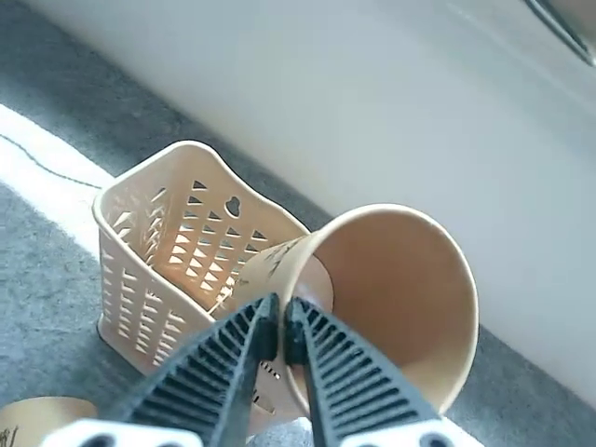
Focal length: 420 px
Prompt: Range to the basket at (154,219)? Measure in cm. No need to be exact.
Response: 25 cm

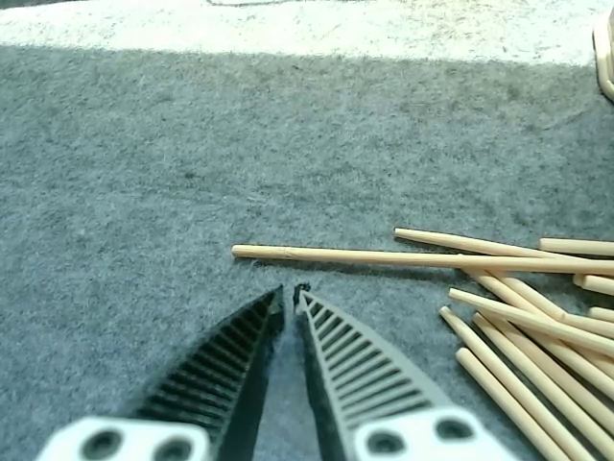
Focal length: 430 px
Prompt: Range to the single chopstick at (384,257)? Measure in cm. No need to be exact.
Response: 18 cm

